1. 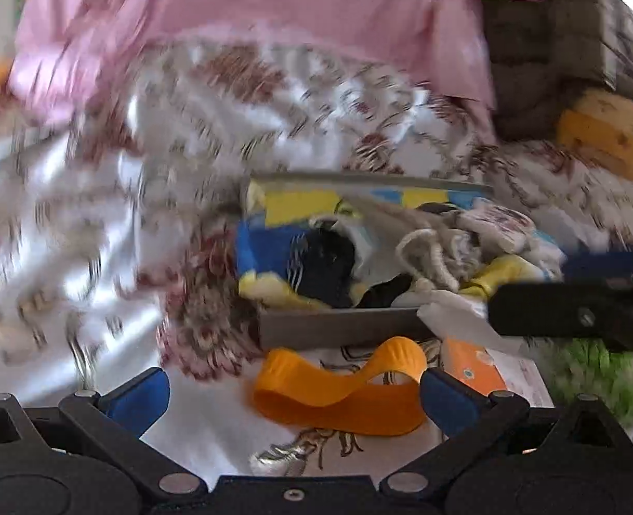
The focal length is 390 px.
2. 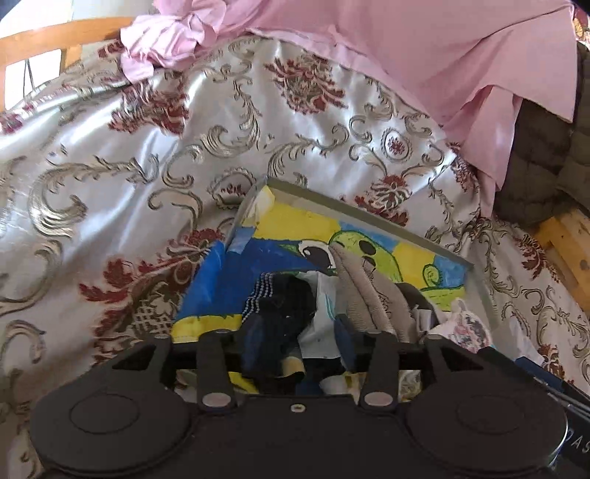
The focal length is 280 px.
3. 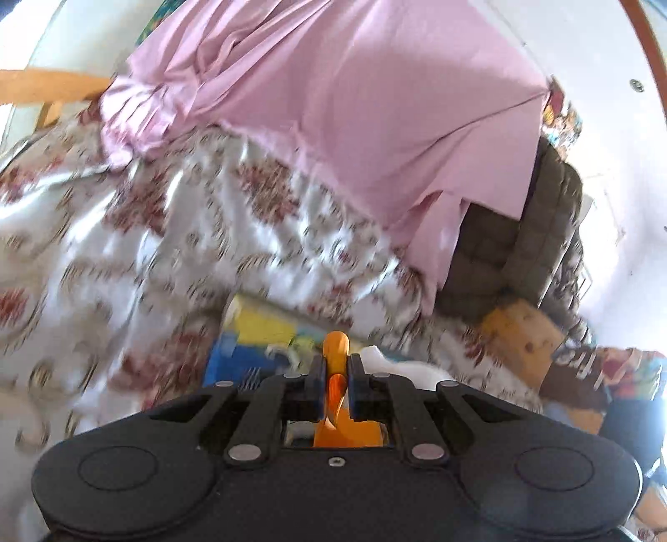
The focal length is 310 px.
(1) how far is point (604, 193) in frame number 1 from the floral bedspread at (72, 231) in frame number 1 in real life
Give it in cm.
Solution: Roughly 65.2 cm
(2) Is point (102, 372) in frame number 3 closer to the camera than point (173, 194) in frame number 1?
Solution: Yes
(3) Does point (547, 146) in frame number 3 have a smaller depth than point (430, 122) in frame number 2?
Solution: No
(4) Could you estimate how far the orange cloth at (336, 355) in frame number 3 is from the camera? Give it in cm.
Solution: Roughly 14.5 cm
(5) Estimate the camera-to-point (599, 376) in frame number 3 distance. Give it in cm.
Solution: Roughly 48.3 cm
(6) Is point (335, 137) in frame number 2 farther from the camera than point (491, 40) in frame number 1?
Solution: No
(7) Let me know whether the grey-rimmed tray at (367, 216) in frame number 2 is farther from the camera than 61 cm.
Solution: No
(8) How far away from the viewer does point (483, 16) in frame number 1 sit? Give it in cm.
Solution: Roughly 69.2 cm
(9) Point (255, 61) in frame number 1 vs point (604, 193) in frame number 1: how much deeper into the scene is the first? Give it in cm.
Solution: Roughly 14.8 cm
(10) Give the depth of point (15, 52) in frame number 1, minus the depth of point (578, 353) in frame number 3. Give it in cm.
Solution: 10.0 cm
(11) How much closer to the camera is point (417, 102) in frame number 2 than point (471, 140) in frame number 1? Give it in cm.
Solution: 10.8 cm
